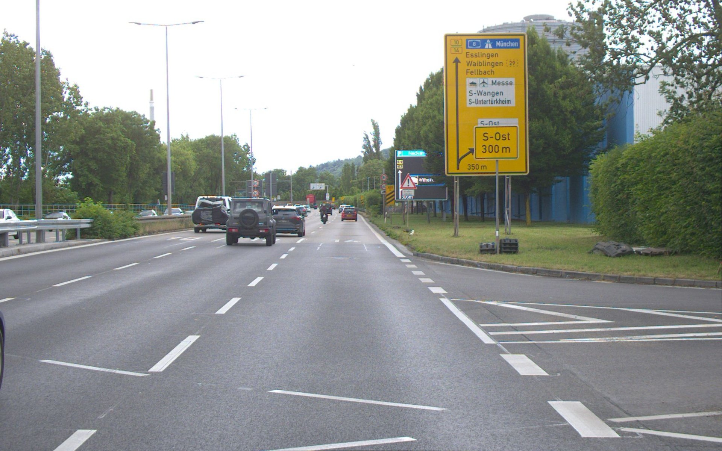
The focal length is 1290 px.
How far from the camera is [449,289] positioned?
2305 cm

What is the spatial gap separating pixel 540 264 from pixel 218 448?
70.7 feet

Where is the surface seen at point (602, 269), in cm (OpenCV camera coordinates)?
(511, 101, 2697)

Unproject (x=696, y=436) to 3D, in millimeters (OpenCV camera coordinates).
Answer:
(2327, 1476, 8874)

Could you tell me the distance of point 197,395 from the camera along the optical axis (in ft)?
34.0

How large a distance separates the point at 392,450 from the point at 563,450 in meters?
1.13

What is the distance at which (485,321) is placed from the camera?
665 inches

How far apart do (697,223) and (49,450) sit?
2491 cm

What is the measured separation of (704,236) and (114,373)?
839 inches

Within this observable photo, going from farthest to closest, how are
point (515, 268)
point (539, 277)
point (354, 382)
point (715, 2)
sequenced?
point (715, 2) → point (515, 268) → point (539, 277) → point (354, 382)

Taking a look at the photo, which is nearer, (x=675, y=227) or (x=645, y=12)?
(x=675, y=227)

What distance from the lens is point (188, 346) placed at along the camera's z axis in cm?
1356

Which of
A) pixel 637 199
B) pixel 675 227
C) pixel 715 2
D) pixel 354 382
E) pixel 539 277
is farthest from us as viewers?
pixel 715 2

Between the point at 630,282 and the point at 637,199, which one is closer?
the point at 630,282

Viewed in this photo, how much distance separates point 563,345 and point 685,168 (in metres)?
18.5

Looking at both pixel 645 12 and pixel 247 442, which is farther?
pixel 645 12

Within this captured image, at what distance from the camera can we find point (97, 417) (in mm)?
9281

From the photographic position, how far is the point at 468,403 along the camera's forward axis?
1013 centimetres

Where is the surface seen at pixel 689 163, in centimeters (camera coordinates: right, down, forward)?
(800, -137, 3112)

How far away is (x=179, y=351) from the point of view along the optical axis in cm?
1327

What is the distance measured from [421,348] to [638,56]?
32736 mm

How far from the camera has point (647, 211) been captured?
36.8m

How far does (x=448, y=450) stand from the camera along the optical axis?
8.23m
